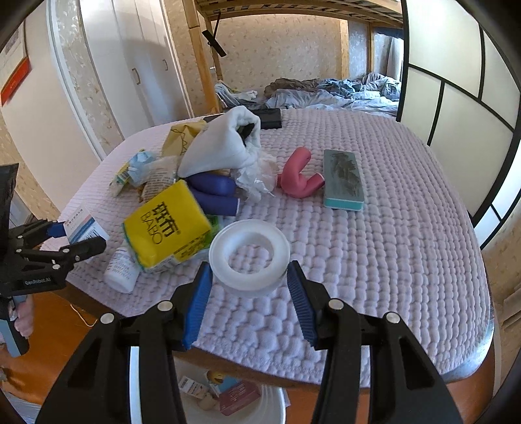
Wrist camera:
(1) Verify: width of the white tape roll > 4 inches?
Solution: No.
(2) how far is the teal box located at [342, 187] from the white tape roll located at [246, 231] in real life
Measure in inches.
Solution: Approx. 5.2 inches.
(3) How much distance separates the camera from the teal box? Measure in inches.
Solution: Approx. 8.1 inches.
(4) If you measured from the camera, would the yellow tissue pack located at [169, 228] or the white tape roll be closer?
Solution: The white tape roll.
